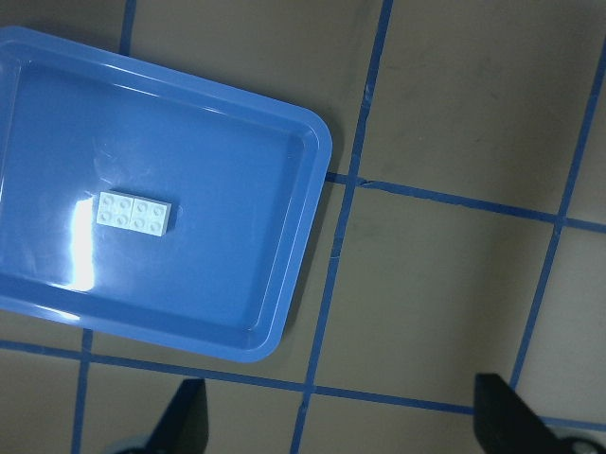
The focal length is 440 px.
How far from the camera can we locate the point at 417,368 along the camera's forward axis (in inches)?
19.87

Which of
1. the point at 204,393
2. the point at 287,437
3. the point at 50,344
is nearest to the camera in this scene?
the point at 204,393

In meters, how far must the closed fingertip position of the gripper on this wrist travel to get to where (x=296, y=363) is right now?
0.35

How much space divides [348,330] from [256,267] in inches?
4.97

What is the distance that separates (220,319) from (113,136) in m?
0.22

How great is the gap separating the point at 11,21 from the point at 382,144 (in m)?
0.38

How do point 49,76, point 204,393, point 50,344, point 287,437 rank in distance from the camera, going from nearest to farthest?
1. point 204,393
2. point 49,76
3. point 50,344
4. point 287,437

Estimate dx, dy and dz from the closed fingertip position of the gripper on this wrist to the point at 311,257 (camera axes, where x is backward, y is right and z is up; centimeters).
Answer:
(-31.5, -0.5, 2.4)

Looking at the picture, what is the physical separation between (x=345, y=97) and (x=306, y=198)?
11.1cm

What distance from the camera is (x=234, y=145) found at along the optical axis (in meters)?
0.45

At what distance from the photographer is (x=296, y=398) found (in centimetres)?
50.2

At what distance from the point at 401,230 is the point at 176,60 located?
0.29 meters

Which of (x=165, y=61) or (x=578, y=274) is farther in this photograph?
(x=578, y=274)

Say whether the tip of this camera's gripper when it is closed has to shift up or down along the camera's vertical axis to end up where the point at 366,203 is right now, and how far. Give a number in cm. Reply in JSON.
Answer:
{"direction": "up", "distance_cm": 8.2}

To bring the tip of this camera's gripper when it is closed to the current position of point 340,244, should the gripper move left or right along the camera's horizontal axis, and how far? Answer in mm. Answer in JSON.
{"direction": "right", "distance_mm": 26}

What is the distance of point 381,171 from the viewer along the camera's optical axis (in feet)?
1.52

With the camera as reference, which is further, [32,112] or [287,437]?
[287,437]

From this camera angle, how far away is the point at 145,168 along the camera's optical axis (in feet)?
1.47

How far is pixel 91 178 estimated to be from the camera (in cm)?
44.8

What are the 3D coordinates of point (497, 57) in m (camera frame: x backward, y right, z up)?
(-0.450, 0.197, 0.174)

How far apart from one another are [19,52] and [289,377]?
42.5 cm

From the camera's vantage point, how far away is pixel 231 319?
48.0 centimetres

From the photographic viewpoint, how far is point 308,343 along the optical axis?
0.49 meters

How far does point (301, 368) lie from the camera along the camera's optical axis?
49.6cm

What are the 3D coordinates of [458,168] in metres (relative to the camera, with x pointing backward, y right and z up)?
(-0.467, 0.163, 0.062)

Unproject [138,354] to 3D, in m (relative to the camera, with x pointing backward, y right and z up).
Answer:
(-0.484, -0.183, -0.140)

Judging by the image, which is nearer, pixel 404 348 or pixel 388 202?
pixel 388 202
